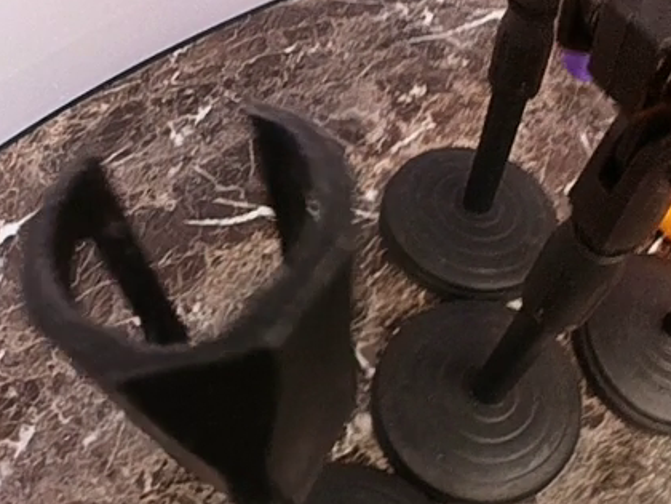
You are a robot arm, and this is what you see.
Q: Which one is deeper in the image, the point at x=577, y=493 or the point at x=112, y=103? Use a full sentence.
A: Comparing the point at x=577, y=493 and the point at x=112, y=103, the more distant object is the point at x=112, y=103.
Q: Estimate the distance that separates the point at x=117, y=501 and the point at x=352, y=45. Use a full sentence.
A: The estimated distance from the point at x=352, y=45 to the point at x=117, y=501 is 367 mm.
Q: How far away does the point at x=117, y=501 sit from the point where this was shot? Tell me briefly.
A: The depth of the point at x=117, y=501 is 235 mm.
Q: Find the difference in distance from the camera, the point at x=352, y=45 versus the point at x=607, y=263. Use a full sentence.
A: How much farther the point at x=352, y=45 is than the point at x=607, y=263 from the camera: 292 mm.
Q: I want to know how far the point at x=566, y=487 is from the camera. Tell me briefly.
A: The point at x=566, y=487 is at a depth of 238 mm.
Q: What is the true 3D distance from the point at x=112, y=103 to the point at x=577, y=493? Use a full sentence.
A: The point at x=112, y=103 and the point at x=577, y=493 are 409 mm apart.
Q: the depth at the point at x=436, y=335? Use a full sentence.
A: The picture puts the point at x=436, y=335 at a depth of 268 mm.
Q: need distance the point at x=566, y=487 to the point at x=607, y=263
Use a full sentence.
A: The vector from the point at x=566, y=487 to the point at x=607, y=263 has a length of 159 mm.
